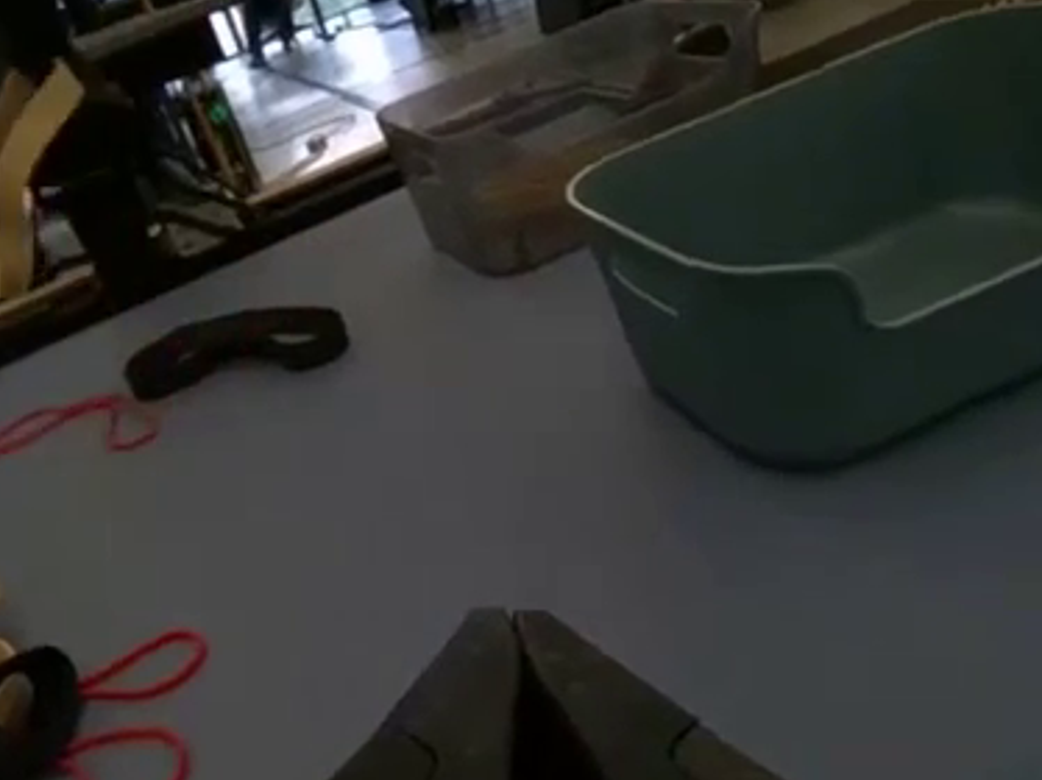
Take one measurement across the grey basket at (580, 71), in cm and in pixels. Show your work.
Actual size ≈ 21.4 cm
Opposite edges: (417, 205), (757, 58)
Apparent size = √((757 − 417)² + (205 − 58)²) = 370 px
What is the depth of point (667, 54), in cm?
58.9
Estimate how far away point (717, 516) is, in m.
0.288
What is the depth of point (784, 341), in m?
0.255
